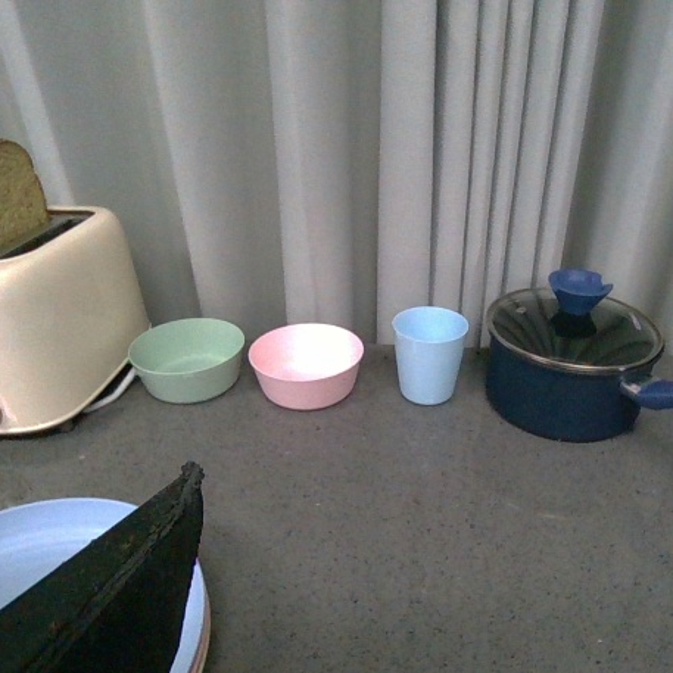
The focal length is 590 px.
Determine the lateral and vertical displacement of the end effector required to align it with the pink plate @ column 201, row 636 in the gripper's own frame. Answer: Left 11.6 centimeters and down 22.8 centimeters.
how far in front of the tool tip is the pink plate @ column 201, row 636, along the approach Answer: 12.9 centimeters.
